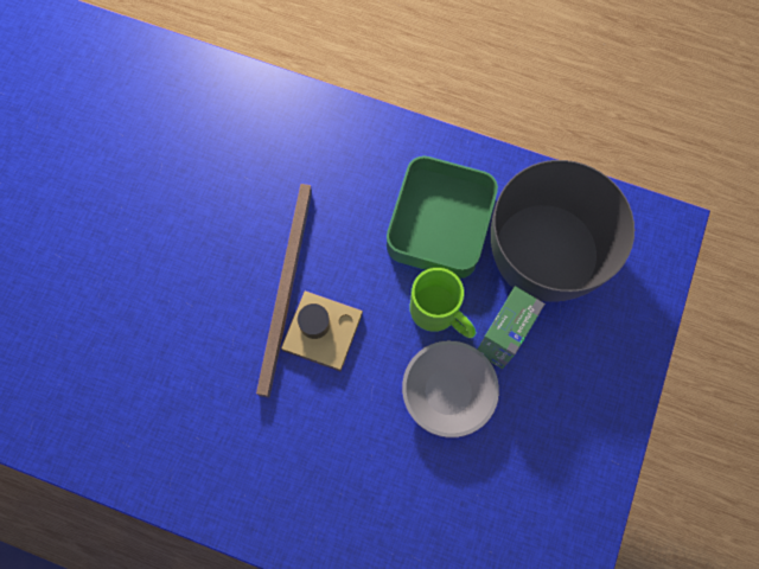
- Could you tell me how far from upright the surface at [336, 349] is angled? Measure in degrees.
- 90 degrees
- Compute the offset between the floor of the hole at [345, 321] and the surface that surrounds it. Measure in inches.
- 0.2 inches
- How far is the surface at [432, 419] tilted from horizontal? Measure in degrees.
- 48 degrees
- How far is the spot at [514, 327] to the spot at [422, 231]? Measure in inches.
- 8.5 inches
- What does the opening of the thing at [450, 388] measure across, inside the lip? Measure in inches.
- 4.5 inches
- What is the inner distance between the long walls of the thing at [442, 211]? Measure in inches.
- 4.8 inches
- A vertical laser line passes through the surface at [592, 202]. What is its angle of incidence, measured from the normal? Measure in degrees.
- 79 degrees
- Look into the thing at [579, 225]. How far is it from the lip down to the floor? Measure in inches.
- 4.3 inches
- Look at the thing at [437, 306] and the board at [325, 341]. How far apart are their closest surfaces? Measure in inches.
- 2.5 inches
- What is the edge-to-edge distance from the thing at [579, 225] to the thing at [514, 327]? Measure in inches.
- 0.5 inches
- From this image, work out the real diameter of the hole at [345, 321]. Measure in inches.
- 0.8 inches
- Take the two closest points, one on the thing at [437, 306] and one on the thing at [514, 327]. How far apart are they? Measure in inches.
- 0.4 inches
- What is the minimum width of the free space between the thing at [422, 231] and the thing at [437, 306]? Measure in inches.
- 0.7 inches
